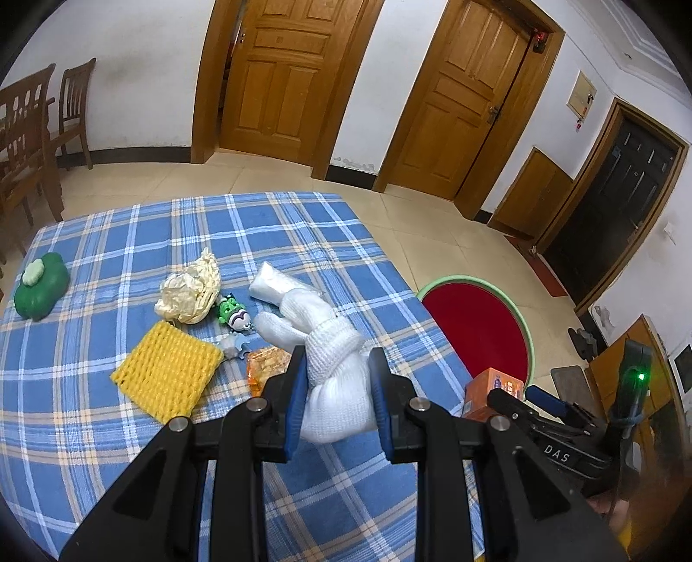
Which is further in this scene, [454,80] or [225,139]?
[225,139]

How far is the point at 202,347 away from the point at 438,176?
2.33m

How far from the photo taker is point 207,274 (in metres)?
0.21

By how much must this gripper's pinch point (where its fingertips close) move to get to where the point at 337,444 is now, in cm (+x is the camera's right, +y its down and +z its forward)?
(-0.4, 9.2, 5.6)

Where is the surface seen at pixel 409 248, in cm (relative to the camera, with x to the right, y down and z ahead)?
(37.6, -20.9, 145.4)

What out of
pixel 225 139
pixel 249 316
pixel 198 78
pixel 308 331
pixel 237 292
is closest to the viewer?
pixel 308 331

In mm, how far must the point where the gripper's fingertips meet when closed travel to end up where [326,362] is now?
28

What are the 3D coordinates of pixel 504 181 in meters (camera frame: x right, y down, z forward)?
(1.368, -0.888, 1.830)

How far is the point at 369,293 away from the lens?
31.3cm

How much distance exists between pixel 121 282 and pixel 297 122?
1846mm

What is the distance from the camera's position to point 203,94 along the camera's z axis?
3.898 ft

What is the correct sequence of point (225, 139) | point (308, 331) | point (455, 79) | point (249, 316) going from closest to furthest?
point (308, 331)
point (249, 316)
point (455, 79)
point (225, 139)

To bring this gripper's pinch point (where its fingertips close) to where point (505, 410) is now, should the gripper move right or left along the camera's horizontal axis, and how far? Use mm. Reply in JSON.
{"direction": "right", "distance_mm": 133}

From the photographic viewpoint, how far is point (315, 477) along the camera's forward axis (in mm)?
163

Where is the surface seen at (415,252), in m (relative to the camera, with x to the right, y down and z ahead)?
(0.408, -0.190, 1.450)

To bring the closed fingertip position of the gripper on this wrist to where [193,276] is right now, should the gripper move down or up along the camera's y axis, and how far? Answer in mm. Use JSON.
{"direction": "up", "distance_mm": 43}

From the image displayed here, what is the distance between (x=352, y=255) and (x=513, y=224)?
2.49 metres

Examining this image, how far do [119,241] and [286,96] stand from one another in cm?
178.3

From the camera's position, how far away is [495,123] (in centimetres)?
165.2

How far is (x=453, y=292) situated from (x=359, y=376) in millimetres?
389

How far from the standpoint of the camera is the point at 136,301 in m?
0.21

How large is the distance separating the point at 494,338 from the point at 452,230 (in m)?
1.54

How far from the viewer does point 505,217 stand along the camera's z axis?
6.882 ft

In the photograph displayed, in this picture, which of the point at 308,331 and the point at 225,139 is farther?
the point at 225,139

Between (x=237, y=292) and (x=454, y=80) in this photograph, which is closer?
(x=237, y=292)

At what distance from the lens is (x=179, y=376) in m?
0.16

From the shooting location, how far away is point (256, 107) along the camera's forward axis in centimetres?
154.7
